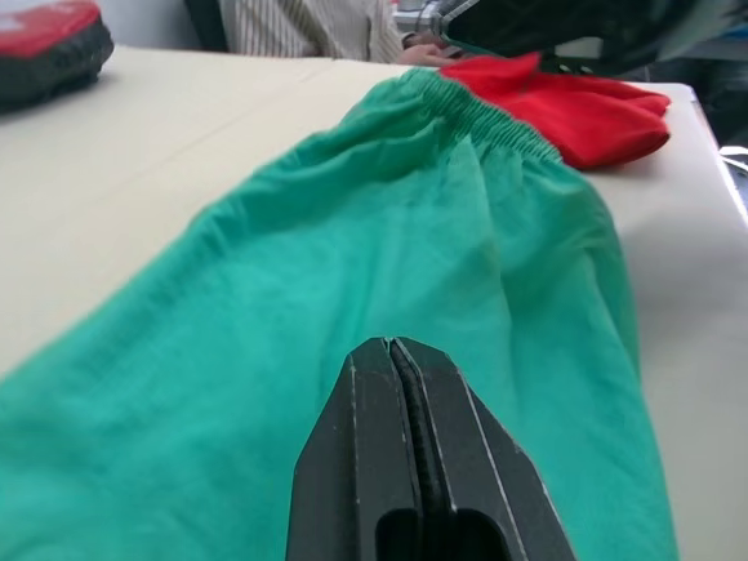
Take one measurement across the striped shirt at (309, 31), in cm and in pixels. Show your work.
Physical size ≈ 30.7 cm
Edge pixels: (226, 31), (397, 31)
Apparent size = 397 − 226 = 171 px
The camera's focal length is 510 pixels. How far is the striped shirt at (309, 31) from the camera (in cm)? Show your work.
Depth = focal length × physical size ÷ apparent size = 510 × 30.7 ÷ 171 = 91.6 cm
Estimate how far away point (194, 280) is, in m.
0.220
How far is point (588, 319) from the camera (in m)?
0.187
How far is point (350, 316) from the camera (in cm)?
19.8
